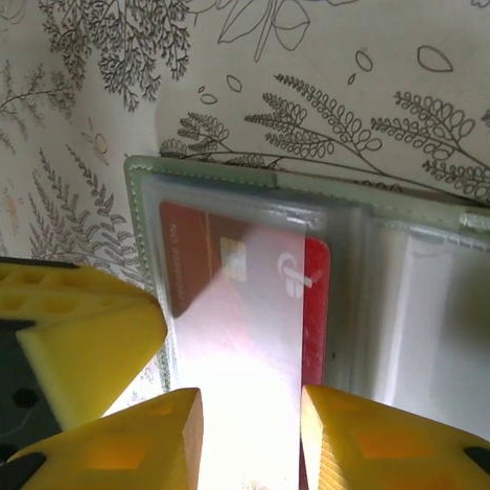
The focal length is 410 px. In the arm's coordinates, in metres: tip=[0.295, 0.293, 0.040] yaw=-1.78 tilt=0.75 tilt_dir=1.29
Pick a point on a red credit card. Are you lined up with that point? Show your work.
Red credit card: pixel (238, 286)
Where the gripper would land, going straight down: (300, 367)
Offset right in the picture ≈ -0.021 m
Offset up in the picture ≈ 0.016 m
Picture right, in the arm's axes = (cos(yaw), sin(yaw)) = (cos(-1.78), sin(-1.78)) = (-0.208, -0.978)
Picture up, in the arm's axes = (-sin(yaw), cos(yaw)) = (0.978, -0.208)
Move = offset right × picture right + offset up × picture up = -0.021 × (-0.208, -0.978) + 0.016 × (0.978, -0.208) = (0.020, 0.017) m
Goal = tip + move = (0.295, 0.293) + (0.020, 0.017) = (0.315, 0.310) m
Distance to move = √(0.020² + 0.017²) = 0.026 m
Lined up (within 0.02 m)? 0.026 ≥ 0.02, so no
